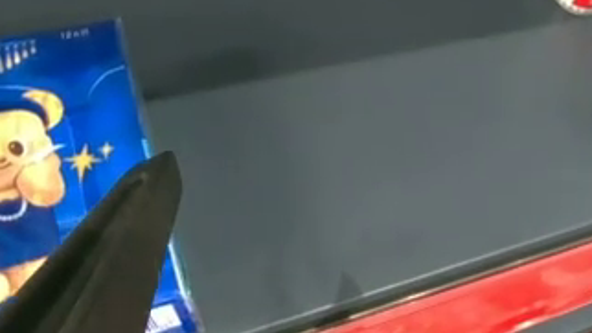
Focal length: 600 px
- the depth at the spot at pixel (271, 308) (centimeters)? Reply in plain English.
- Maybe 27.6 cm.
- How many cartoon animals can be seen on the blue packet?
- One cartoon animal can be seen on it.
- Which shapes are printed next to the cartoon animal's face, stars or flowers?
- Stars
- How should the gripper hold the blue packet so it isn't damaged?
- Grip it gently by its sides, so the wrapping isn't crushed or torn.
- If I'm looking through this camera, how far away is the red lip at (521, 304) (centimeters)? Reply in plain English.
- Roughly 29.3 cm from the viewpoint.
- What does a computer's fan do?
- It moves air through the computer to keep its parts from overheating.
